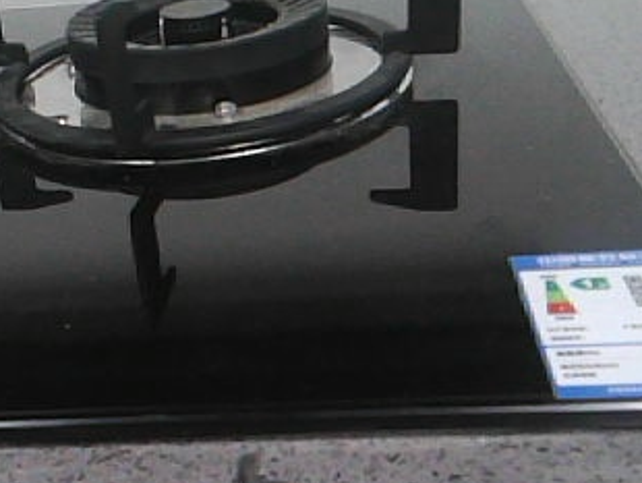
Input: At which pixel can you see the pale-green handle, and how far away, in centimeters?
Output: I can't tell, because I don't see any pale-green handle.
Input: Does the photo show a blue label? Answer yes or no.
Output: yes
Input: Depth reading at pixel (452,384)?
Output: Pixel (452,384) sits about 23.7 centimetres away.
